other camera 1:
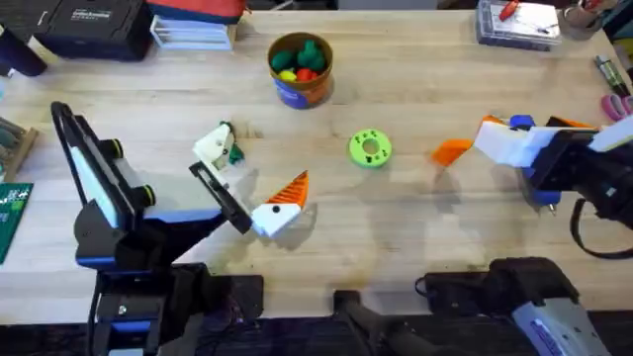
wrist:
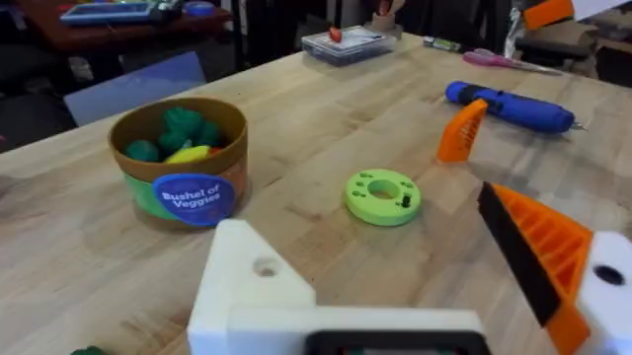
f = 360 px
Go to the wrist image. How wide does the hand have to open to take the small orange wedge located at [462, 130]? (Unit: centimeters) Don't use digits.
four centimetres
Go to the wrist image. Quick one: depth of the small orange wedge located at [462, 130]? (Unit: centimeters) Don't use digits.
forty-eight centimetres
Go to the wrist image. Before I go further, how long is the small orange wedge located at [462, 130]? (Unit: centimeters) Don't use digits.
nine centimetres
